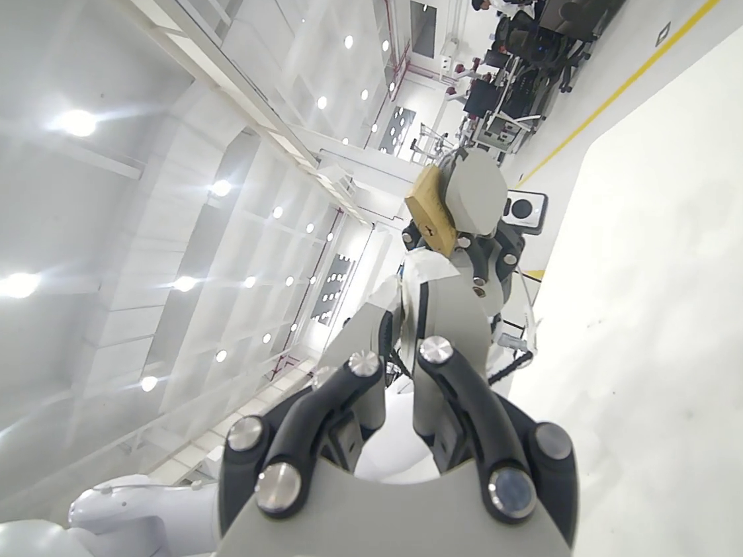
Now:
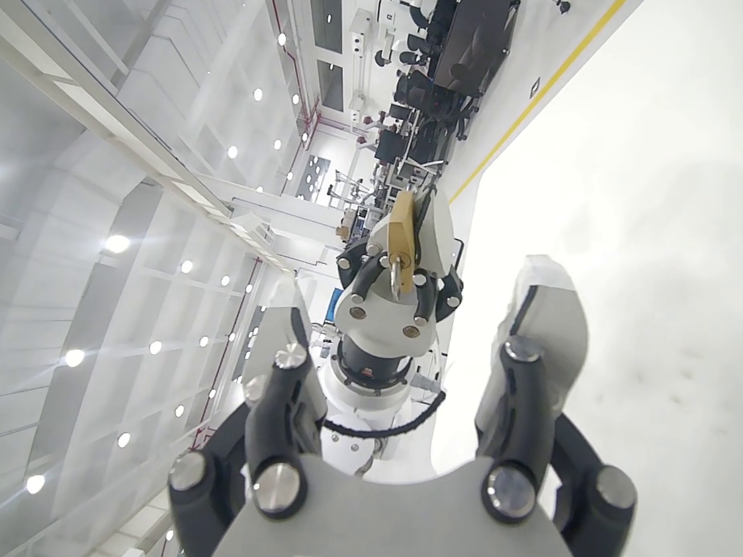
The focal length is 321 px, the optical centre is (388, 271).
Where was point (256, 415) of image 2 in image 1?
moved
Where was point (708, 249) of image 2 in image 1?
out of view
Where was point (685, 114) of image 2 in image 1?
out of view
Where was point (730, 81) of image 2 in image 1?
out of view
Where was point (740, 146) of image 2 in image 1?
out of view
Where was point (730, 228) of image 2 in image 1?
out of view
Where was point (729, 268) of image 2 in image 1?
out of view
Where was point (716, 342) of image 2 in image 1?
out of view
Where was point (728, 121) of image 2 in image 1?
out of view
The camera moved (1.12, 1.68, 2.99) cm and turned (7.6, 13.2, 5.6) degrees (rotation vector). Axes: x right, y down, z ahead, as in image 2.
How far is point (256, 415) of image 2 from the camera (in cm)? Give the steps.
Match in image 1: it moved, so can't triangulate
Depth ≈ 8.5 cm
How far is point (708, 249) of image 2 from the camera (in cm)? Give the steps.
Match in image 1: out of view, so can't triangulate
Depth ≈ 20.7 cm
